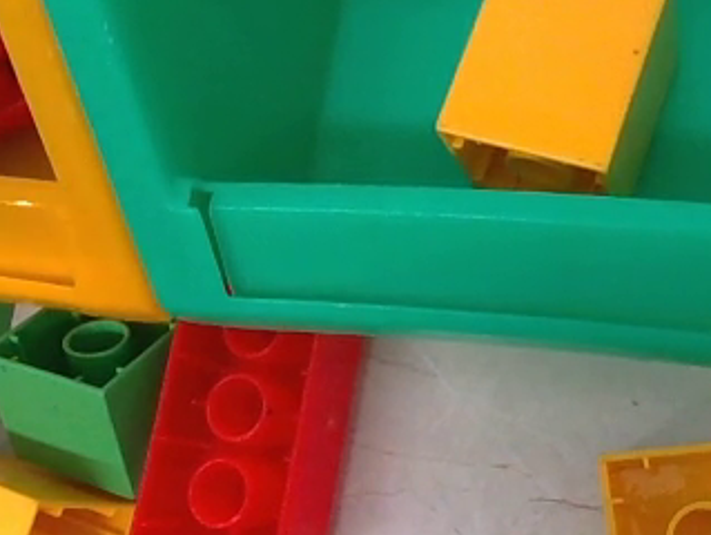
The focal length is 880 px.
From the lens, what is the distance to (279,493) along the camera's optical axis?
164mm

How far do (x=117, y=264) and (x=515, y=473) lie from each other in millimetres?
84

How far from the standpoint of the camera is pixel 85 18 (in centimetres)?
13.5

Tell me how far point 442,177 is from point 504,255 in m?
0.052

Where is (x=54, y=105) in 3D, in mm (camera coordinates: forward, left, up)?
(149, 47, 26)

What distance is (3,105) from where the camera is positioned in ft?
0.708

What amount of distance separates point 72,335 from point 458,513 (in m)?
0.088

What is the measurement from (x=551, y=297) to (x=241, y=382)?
0.064 meters

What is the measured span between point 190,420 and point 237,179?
0.047 m

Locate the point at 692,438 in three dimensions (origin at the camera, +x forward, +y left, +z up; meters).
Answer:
(0.156, -0.063, -0.032)

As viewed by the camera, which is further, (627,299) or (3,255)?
(3,255)

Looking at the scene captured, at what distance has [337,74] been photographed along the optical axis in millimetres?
202

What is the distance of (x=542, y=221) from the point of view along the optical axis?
0.133 metres

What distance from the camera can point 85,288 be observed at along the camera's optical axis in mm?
172

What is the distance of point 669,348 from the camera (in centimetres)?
13.3

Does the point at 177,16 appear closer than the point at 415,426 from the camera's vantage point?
Yes

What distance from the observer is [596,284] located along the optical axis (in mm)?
134

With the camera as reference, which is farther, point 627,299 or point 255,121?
point 255,121

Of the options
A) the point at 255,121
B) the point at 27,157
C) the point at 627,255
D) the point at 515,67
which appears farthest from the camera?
the point at 27,157

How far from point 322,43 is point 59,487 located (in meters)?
0.109

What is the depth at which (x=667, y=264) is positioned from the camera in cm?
12.8

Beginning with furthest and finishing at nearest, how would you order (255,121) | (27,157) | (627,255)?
(27,157) > (255,121) > (627,255)

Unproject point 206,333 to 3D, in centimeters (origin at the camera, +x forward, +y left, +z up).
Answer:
(17.5, 2.8, -1.3)
